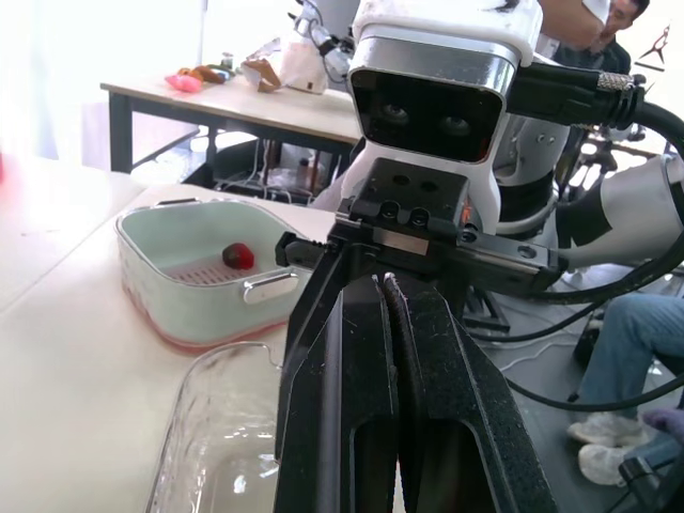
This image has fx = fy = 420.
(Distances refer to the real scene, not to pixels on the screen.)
Input: Tell me how far it is between pixel x=13, y=335 and pixel x=467, y=168. Roughly is fine.
Output: ~36 cm
Input: Between the single cherry at x=238, y=254 and the colander at x=182, y=229, what's the distance? Roughly is fine.
Output: ~6 cm
Input: Report the depth value at pixel x=236, y=216. Roughly is fine.
Output: 45 cm from the camera.
Input: which is deeper pixel x=471, y=372 or the single cherry at x=238, y=254
Output: The single cherry at x=238, y=254, I'd say.
Input: Estimate how far from the lens the colander at x=182, y=229 is. Roughly is fine.
Output: 43 cm from the camera.
Input: Depth reading at pixel x=281, y=278? Roughly is fine.
Output: About 34 cm from the camera.
